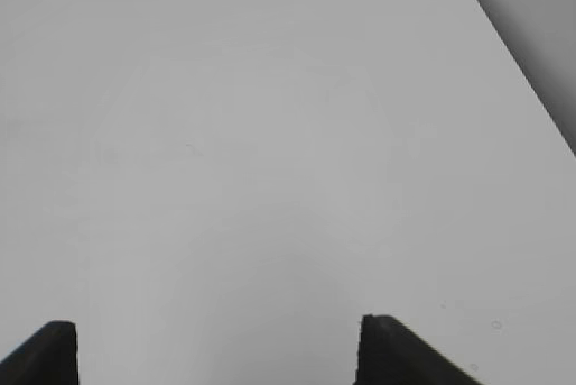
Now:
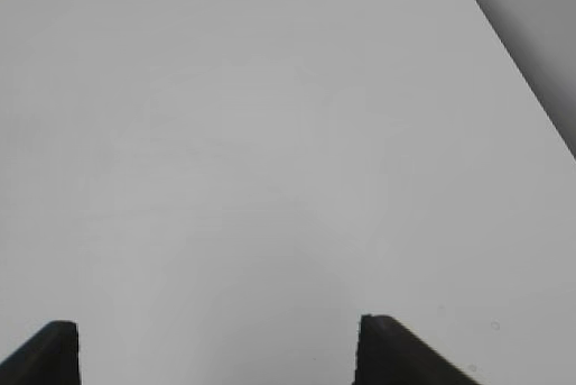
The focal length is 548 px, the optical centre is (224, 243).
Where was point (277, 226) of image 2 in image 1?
[278, 225]
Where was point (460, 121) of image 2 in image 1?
[461, 122]
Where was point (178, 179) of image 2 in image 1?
[180, 178]
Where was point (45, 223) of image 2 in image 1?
[47, 223]
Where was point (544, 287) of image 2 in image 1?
[545, 288]
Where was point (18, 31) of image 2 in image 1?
[21, 32]
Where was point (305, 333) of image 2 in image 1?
[306, 333]
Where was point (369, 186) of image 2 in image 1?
[370, 186]
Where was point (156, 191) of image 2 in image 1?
[158, 191]
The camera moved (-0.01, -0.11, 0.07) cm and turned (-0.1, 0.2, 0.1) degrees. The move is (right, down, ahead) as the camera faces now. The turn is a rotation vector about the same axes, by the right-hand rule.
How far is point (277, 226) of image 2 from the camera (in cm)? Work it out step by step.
In image 1: (278, 225)
Lens distortion: small
Without the rotation = (278, 225) rotated by (0.1, -0.2, -0.1) degrees = (276, 224)
Disparity in y = 224 - 226 = -2 px, too small to triangulate
Depth by eye ~ 42.4 cm
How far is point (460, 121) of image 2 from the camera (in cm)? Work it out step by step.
In image 1: (461, 122)
Lens distortion: small
Without the rotation = (461, 122) rotated by (0.1, -0.2, -0.1) degrees = (459, 121)
Disparity in x = 459 - 460 = -1 px, too small to triangulate
Depth by eye ~ 48.5 cm
